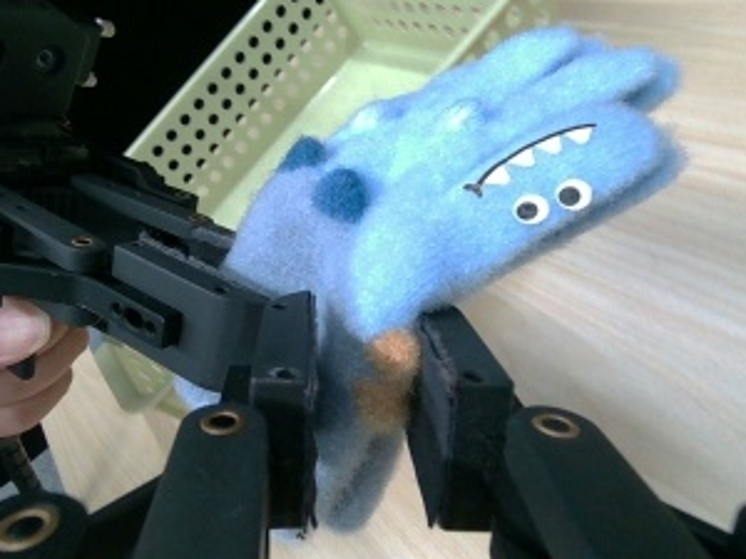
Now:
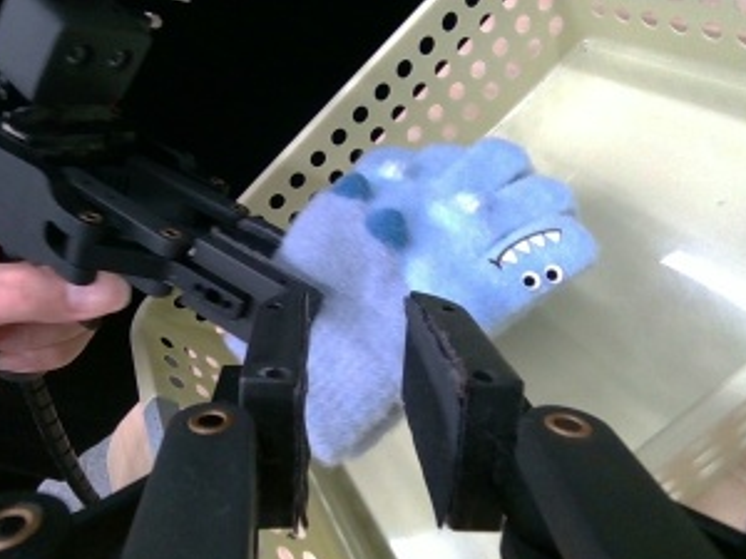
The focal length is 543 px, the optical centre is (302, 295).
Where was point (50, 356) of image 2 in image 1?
moved
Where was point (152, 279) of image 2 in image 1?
moved
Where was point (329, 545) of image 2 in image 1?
hidden
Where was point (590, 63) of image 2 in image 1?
[369, 57]
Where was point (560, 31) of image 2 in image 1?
[346, 36]
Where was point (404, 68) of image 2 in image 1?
[243, 60]
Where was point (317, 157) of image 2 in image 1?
[186, 121]
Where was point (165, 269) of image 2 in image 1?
moved
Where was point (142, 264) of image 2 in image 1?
moved
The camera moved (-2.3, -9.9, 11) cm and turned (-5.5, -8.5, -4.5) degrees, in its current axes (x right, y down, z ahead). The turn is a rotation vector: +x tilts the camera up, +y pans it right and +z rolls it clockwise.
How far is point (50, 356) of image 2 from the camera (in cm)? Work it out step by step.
Match in image 1: it moved, so can't triangulate
Estimated depth ≈ 21.4 cm
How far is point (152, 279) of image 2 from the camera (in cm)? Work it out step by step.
Match in image 1: it moved, so can't triangulate
Estimated depth ≈ 15.9 cm
